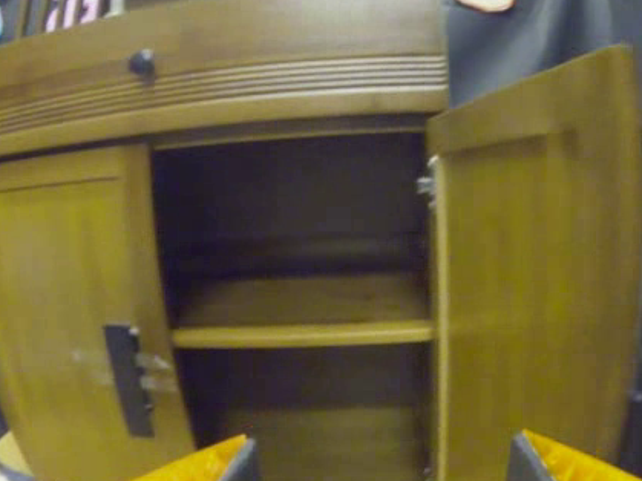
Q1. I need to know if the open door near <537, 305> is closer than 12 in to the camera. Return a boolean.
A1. True

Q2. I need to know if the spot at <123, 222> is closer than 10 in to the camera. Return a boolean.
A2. False

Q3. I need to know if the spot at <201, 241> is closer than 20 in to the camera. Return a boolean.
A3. False

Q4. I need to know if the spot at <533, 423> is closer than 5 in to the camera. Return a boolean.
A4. False

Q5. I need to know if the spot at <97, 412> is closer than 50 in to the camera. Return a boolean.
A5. True

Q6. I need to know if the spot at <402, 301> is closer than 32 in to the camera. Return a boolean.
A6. True

